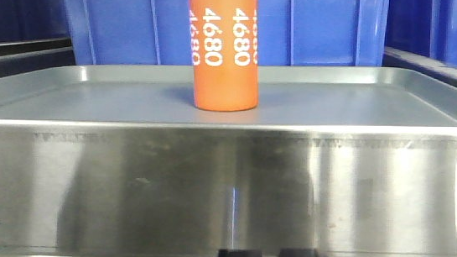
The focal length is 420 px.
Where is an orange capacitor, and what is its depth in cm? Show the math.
Pixel: (222, 46)
Endpoints: (191, 47), (257, 47)
Size in the image = 257 - 191 = 66 px
True size ≈ 4.4 cm
Distance = focal length × true size / size in the image = 420 × 4.4 / 66 = 28.0 cm
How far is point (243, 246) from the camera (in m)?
0.235
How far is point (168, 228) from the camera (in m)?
0.212
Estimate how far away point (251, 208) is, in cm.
20.8
